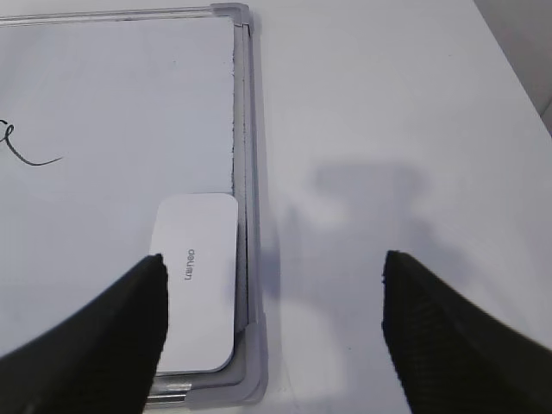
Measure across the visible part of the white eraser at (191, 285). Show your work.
Real size ≈ 12.9 cm
Opposite edges: (189, 372), (195, 194)
Size in pixels = √((195 − 189)² + (372 − 194)²) = 178 px
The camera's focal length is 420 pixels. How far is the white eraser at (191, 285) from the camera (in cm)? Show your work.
Depth = focal length × real size ÷ size in pixels = 420 × 12.9 ÷ 178 = 30.4 cm
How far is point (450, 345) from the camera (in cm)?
7.9
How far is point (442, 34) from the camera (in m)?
0.506
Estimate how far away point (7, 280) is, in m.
0.321
